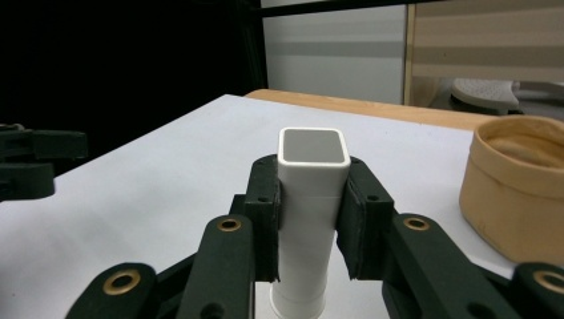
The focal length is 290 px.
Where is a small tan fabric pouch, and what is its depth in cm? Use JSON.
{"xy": [511, 192], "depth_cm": 18.2}
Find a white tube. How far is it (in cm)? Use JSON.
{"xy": [314, 158], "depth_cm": 8.2}
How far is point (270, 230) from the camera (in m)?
0.07
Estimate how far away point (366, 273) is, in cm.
8.0
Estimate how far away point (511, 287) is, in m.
0.05
